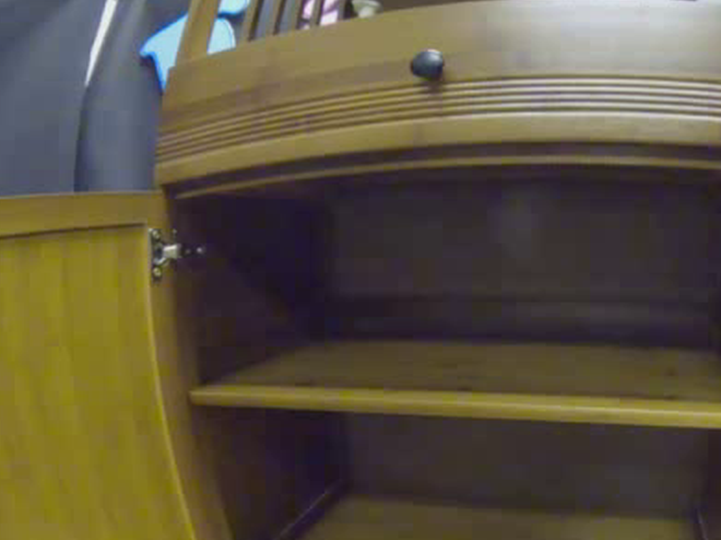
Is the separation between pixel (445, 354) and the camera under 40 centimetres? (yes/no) No
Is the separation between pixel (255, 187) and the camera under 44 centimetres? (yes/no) No
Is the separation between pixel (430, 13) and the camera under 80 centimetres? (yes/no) Yes
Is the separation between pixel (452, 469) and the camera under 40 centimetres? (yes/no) No
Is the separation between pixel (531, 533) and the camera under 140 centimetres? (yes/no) Yes
